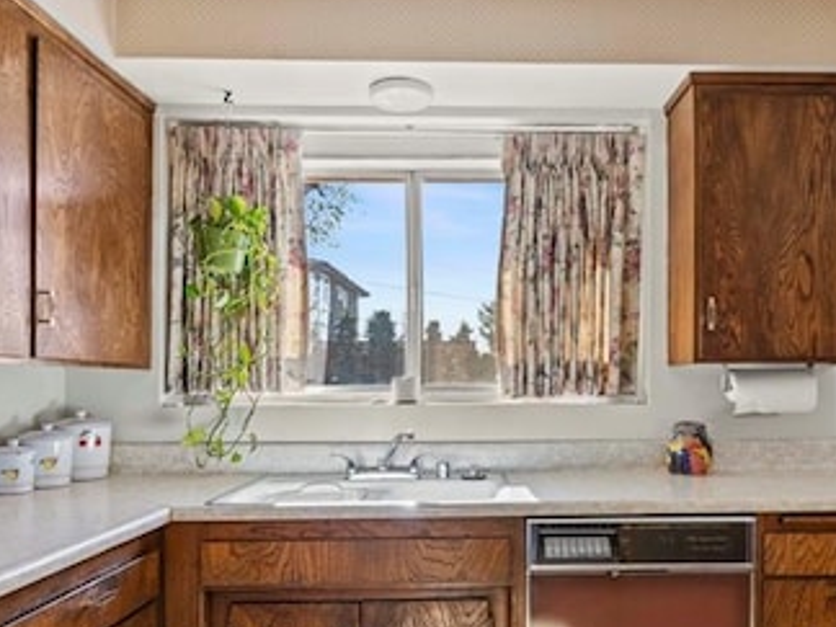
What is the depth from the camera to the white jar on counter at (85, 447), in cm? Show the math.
Edges: (84, 410), (84, 481)
True span parallel to the image plane ≈ 23.2 cm
Span in the image = 481 − 410 = 71 px
Focal length ≈ 800 px
Distance from the camera = focal length × true span ÷ span in the image = 800 × 23.2 ÷ 71 = 261.4 cm
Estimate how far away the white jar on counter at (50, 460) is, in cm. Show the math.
Edges: (47, 423), (47, 488)
True span parallel to the image plane ≈ 19.8 cm
Span in the image = 488 − 423 = 65 px
Distance from the camera = focal length × true span ÷ span in the image = 800 × 19.8 ÷ 65 = 243.7 cm
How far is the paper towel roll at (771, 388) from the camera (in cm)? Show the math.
Edges: (724, 391), (818, 390)
True span parallel to the image plane ≈ 32.1 cm
Span in the image = √((818 − 724)² + (391 − 390)²) = 94 px
Distance from the camera = focal length × true span ÷ span in the image = 800 × 32.1 ÷ 94 = 273.2 cm
